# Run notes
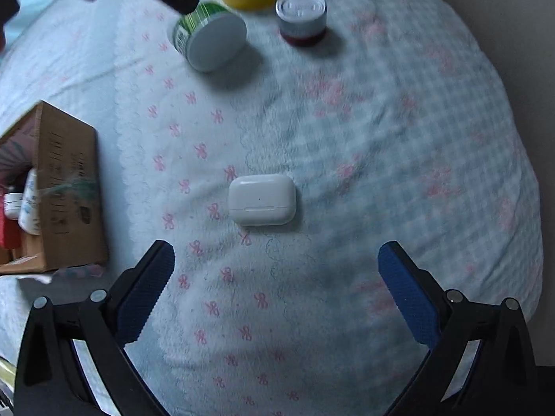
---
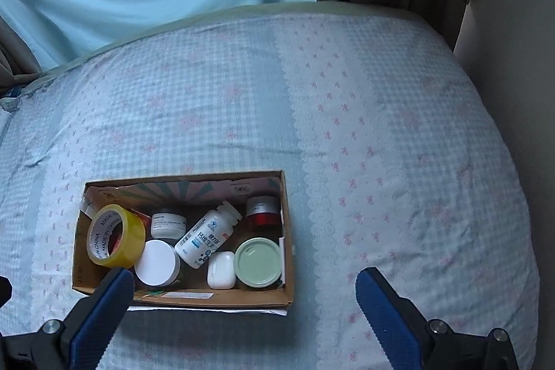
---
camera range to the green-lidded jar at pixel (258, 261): 0.338 meters.
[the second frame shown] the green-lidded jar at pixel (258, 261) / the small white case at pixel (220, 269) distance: 0.057 meters.
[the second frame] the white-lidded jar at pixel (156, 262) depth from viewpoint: 0.345 meters.
